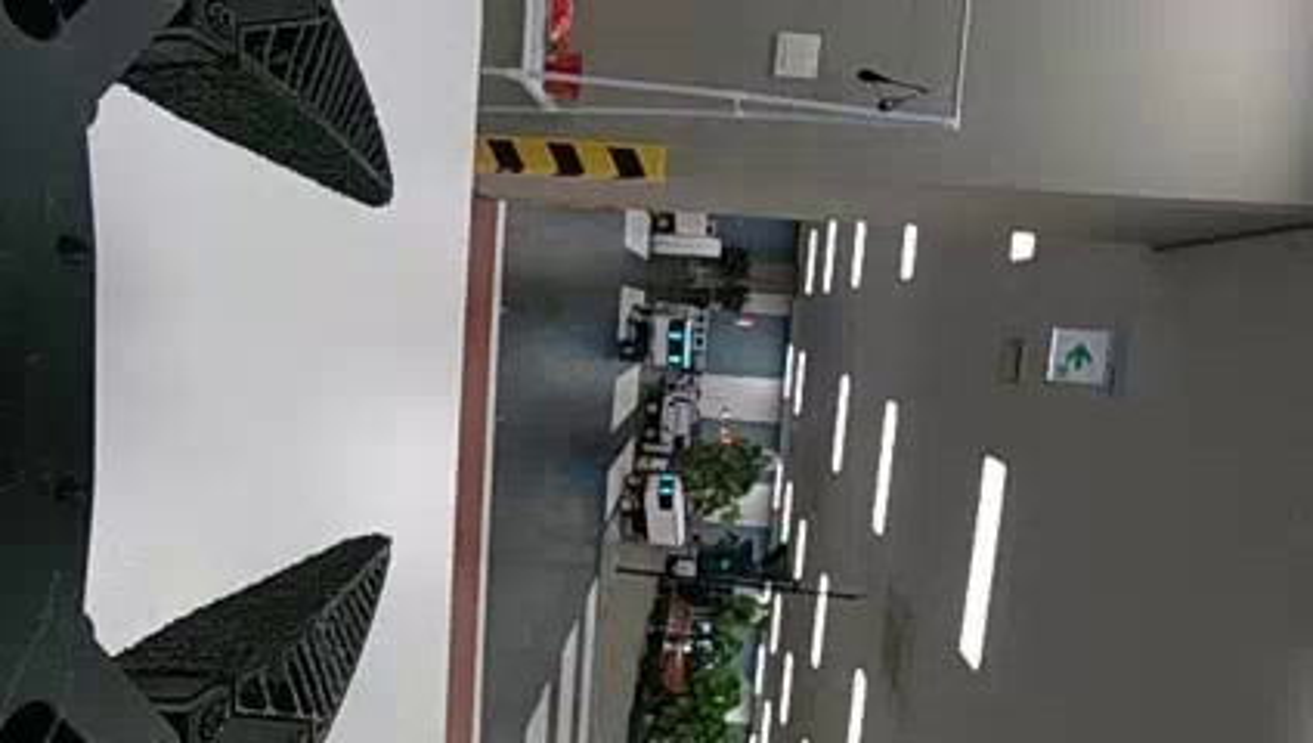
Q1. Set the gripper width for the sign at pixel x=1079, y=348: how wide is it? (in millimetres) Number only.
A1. 248

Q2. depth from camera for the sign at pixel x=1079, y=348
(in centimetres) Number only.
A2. 280.2

